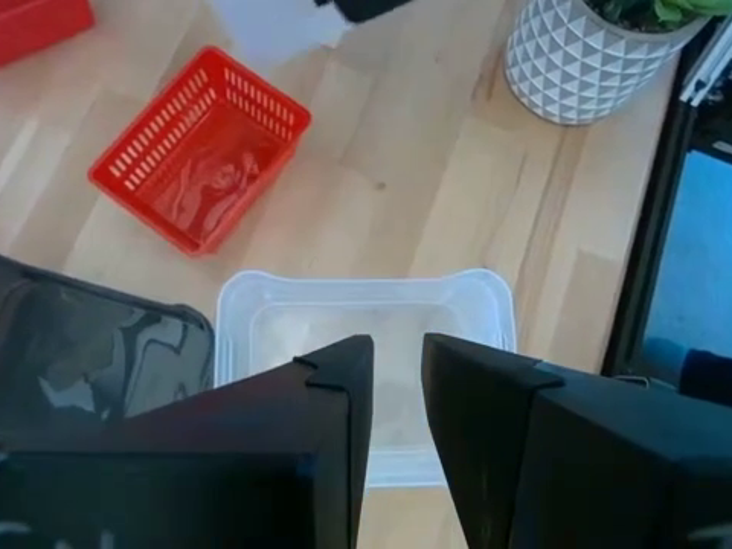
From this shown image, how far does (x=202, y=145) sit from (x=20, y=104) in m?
0.169

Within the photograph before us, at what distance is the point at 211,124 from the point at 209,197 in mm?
72

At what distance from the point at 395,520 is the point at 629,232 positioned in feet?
1.114

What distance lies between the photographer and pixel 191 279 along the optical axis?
1.378ft

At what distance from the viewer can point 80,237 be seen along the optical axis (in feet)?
1.365

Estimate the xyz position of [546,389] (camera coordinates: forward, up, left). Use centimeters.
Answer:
(6.3, -1.5, -2.3)

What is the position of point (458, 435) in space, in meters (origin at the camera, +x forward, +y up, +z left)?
(0.087, -0.028, -0.016)

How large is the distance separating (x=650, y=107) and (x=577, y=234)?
0.163 metres

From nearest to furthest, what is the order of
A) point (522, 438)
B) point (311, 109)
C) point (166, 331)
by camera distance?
point (522, 438) → point (166, 331) → point (311, 109)

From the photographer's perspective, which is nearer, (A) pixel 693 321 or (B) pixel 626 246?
(B) pixel 626 246

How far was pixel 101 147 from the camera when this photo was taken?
435mm

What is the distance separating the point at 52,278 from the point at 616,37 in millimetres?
463

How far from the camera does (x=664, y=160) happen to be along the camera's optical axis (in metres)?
0.490

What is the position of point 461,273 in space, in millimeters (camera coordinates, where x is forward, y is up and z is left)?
(424, 1, -80)

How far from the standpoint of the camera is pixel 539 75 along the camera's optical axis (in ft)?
1.444

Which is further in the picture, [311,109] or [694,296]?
[694,296]

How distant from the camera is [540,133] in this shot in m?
0.489

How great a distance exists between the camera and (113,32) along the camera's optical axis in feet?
1.506

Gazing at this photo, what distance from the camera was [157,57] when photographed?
460 millimetres

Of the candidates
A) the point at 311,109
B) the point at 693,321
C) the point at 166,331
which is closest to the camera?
the point at 166,331

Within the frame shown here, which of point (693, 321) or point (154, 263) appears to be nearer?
point (154, 263)

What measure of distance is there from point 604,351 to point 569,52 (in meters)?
0.258

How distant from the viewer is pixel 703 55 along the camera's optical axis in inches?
19.29
